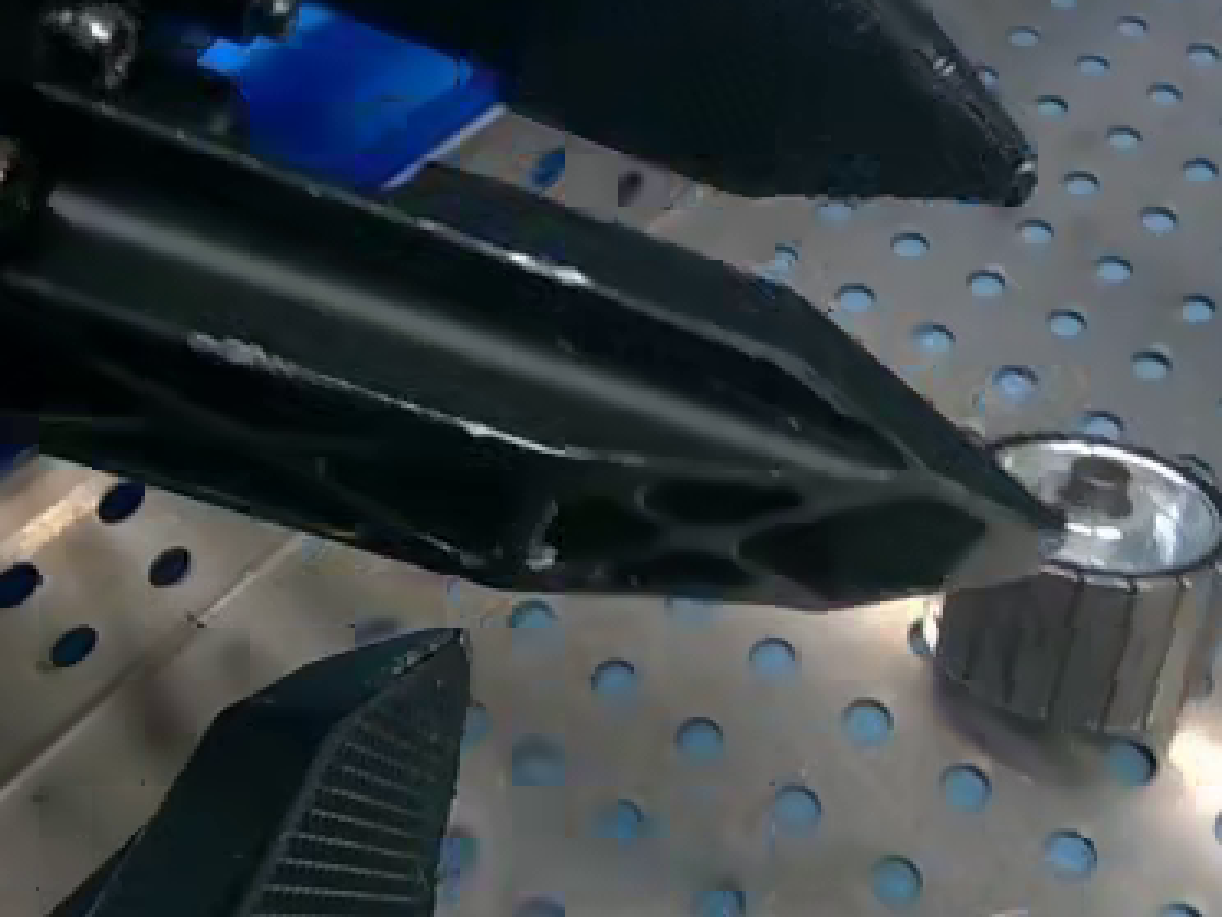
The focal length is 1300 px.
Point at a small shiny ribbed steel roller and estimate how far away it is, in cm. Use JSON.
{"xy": [1085, 645], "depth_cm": 16.4}
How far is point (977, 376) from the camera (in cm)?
21.4
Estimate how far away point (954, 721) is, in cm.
17.9
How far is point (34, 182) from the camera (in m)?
0.077
